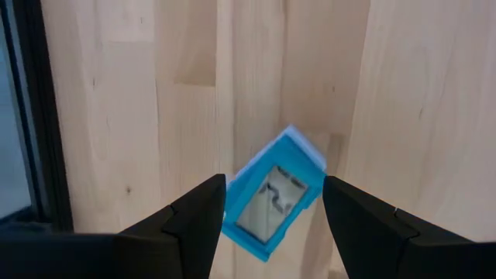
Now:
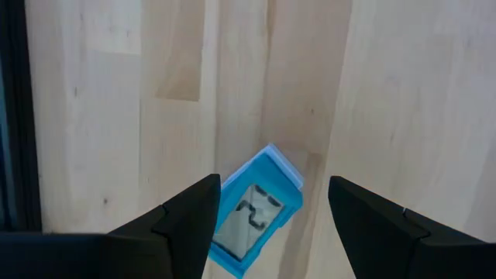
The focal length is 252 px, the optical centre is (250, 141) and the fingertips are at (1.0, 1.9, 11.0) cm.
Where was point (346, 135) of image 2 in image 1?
[370, 112]
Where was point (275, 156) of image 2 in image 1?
[296, 137]
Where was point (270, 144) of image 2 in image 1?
[290, 126]
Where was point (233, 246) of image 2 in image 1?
[257, 229]
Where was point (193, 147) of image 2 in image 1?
[211, 133]
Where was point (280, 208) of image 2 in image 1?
[305, 189]
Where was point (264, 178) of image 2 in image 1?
[286, 160]
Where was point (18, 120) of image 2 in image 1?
[43, 115]
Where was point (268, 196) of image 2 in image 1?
[291, 178]
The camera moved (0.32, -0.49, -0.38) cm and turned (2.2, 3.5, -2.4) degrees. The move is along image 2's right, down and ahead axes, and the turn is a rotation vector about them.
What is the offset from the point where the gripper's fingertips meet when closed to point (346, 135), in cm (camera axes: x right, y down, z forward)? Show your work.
In image 1: (370, 112)
Lens distortion: small
With the camera's turn undone = (370, 112) rotated by (-2.2, -3.5, 2.4) degrees = (352, 127)
Parallax in y = 127 - 135 = -8 px, too small to triangulate
Depth ≈ 16.5 cm
Right of the camera = (x - centre x) * depth / focal length = (346 - 250) * 16.5 / 252 = 6.3 cm
Down from the camera = (y - centre y) * depth / focal length = (135 - 141) * 16.5 / 252 = -0.4 cm
From the fingertips = (right, down, depth) - fingertips = (6.3, -0.4, 16.5) - (1.0, 1.9, 11.0) = (5.3, -2.3, 5.5) cm
Is that point where the fingertips would close? no
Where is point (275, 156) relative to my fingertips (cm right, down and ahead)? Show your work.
In image 1: (296, 137)
Lens distortion: small
With the camera's turn undone = (296, 137) rotated by (-2.2, -3.5, 2.4) degrees = (280, 148)
Parallax in y = 148 - 156 = -8 px, too small to triangulate
Depth ≈ 16.6 cm
Right of the camera = (x - centre x) * depth / focal length = (275 - 250) * 16.6 / 252 = 1.6 cm
Down from the camera = (y - centre y) * depth / focal length = (156 - 141) * 16.6 / 252 = 1.0 cm
From the fingertips = (right, down, depth) - fingertips = (1.6, 1.0, 16.6) - (1.0, 1.9, 11.0) = (0.6, -0.9, 5.6) cm
Is that point where the fingertips would close? no
